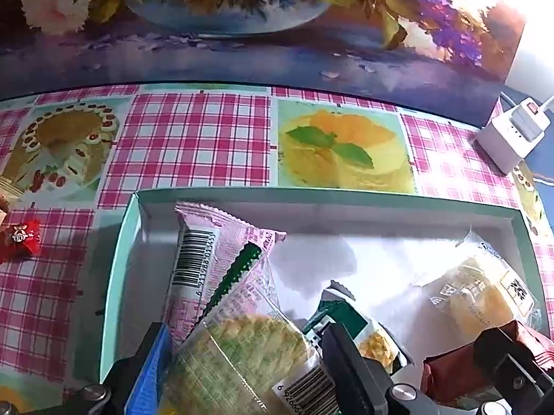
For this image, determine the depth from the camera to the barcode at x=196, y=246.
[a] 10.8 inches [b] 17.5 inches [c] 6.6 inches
c

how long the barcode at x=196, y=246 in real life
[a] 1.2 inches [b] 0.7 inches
a

